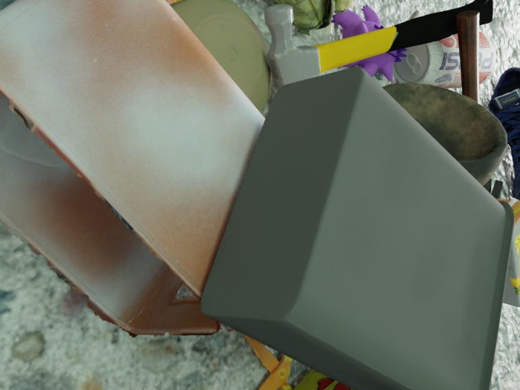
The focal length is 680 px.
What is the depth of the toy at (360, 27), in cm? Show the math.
Edges: (340, 12), (390, 82)
True size ≈ 10.4 cm
Size in the image = √((390 - 340)² + (82 - 12)²) = 86 px
Distance from the camera = focal length × true size / size in the image = 680 × 10.4 / 86 = 82.2 cm
